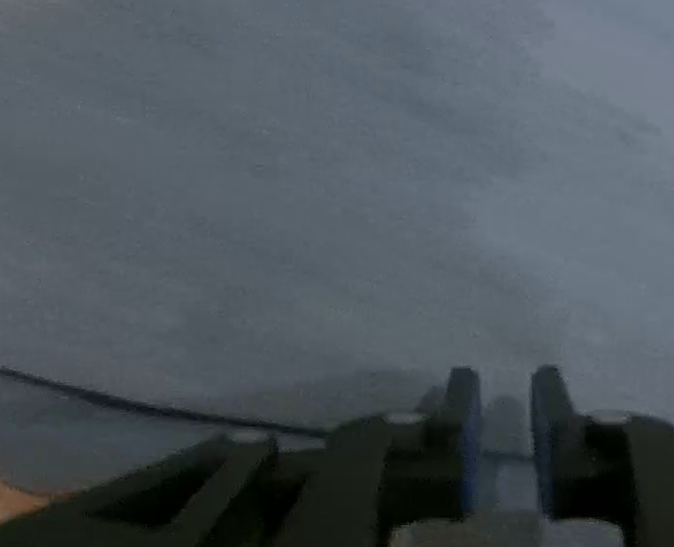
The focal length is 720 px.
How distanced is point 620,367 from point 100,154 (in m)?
0.153

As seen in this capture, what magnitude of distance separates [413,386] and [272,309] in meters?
0.040

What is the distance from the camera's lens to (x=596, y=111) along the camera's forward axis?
0.665 feet

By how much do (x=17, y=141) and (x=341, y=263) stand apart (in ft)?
0.305

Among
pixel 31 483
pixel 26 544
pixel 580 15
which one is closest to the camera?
pixel 26 544

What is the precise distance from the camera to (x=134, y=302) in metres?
0.174

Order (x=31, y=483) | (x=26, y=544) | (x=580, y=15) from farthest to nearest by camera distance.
(x=580, y=15), (x=31, y=483), (x=26, y=544)

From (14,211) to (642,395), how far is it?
17.9cm

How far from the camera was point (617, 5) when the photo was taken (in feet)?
0.700

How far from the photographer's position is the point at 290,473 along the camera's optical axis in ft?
0.307

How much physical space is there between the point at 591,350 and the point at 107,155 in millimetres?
141

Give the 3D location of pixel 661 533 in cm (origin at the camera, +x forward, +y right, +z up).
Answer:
(6.8, 3.4, -2.9)

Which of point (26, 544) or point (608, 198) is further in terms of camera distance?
point (608, 198)

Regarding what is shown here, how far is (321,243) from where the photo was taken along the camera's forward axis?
183 millimetres

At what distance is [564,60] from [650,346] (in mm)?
92

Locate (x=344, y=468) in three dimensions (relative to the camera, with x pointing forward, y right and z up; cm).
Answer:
(9.1, 0.0, -2.6)

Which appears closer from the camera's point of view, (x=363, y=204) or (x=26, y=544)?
(x=26, y=544)

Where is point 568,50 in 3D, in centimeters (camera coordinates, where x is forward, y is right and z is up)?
(20.5, 7.1, 7.0)

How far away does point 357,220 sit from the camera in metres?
0.185

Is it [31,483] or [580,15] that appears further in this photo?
[580,15]

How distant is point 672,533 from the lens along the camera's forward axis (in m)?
0.067

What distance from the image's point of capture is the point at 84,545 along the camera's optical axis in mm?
75

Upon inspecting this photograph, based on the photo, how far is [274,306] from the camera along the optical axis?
0.587ft
